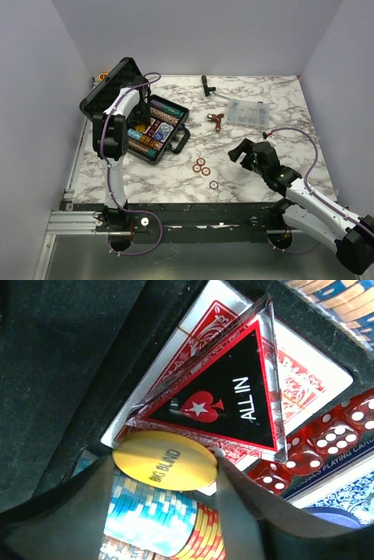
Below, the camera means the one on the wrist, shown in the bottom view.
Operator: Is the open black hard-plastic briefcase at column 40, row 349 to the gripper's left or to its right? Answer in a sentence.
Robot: To center on the open black hard-plastic briefcase at column 40, row 349, the arm must translate left.
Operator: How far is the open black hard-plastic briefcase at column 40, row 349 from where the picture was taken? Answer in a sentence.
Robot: The distance from the camera to the open black hard-plastic briefcase at column 40, row 349 is 0.081 m.
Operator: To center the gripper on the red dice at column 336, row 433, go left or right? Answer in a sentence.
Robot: To grasp the red dice at column 336, row 433, the jaws have to slide right.
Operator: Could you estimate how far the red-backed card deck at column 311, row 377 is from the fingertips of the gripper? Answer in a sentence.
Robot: The distance separating the red-backed card deck at column 311, row 377 from the fingertips is 0.075 m.
